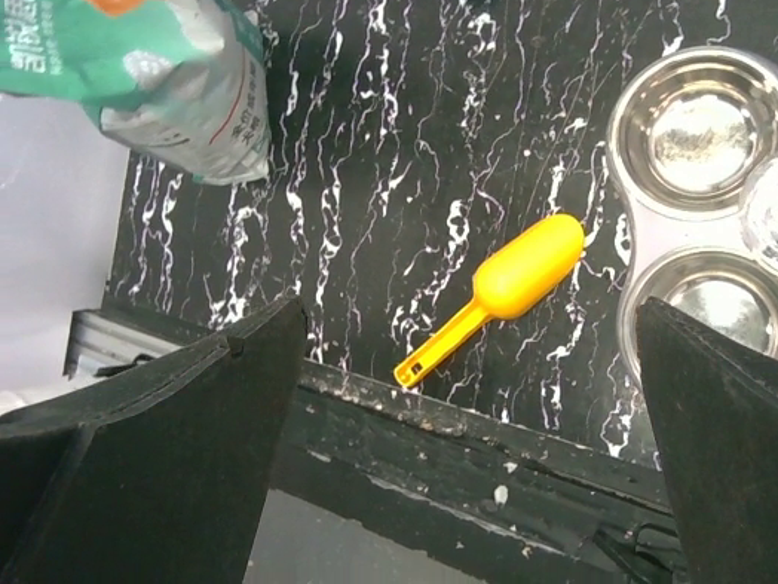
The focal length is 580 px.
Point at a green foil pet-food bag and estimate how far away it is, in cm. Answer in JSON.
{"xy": [112, 27], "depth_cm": 47.8}
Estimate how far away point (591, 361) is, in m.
0.522
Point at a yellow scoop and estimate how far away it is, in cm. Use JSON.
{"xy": [535, 263], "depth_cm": 52.1}
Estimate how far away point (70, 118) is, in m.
0.793
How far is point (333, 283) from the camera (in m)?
0.653
